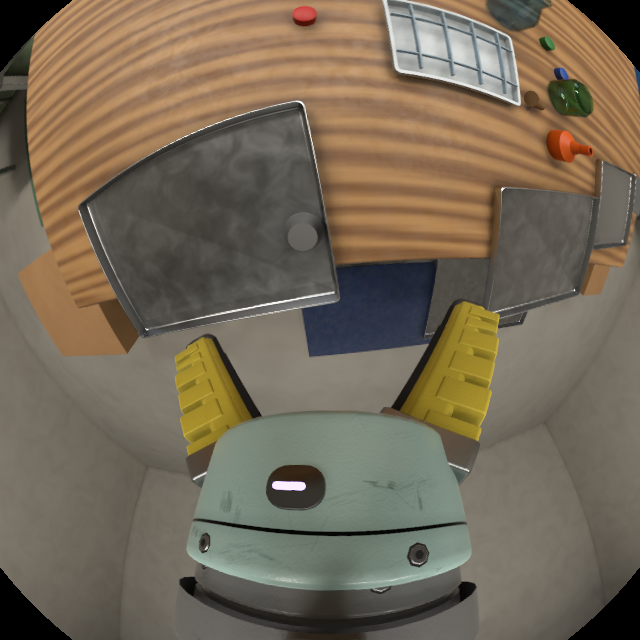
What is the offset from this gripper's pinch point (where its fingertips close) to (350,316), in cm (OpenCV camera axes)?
(18.2, -3.3, 137.7)

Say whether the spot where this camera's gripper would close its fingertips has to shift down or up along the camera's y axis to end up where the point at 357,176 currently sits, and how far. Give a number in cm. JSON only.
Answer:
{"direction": "up", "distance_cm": 26.2}

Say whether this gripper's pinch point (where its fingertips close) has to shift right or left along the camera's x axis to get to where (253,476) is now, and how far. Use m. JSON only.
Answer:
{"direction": "left", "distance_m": 0.018}

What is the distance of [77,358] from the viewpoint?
1.685 metres

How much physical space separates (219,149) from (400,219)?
0.356 metres

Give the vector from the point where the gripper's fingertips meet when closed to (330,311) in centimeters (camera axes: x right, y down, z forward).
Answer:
(5.7, -6.2, 134.9)

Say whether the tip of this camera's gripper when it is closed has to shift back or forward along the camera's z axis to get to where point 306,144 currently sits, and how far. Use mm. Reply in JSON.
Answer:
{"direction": "forward", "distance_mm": 216}

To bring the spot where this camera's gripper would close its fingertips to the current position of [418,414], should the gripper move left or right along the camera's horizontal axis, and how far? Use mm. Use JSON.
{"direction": "right", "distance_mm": 20}

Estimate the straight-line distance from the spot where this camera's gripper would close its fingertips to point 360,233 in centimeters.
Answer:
37.1

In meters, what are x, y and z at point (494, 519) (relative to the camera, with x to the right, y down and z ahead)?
(2.879, 3.292, 2.297)

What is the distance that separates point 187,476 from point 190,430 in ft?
17.011

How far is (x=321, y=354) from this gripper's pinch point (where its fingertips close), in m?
1.573

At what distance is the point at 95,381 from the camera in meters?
1.898

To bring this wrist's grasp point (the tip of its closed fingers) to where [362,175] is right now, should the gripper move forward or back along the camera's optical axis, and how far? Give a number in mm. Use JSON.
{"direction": "forward", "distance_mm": 254}

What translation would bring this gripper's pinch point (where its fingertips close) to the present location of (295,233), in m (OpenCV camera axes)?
(-0.047, -0.154, 0.268)

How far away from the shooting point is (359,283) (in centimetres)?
136.2

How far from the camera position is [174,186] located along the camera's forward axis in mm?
352

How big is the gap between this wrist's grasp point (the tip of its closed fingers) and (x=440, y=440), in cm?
7.6

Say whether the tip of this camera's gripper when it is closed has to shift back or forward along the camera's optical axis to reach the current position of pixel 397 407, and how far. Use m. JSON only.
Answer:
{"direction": "back", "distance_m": 0.054}

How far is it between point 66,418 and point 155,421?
6.130 feet
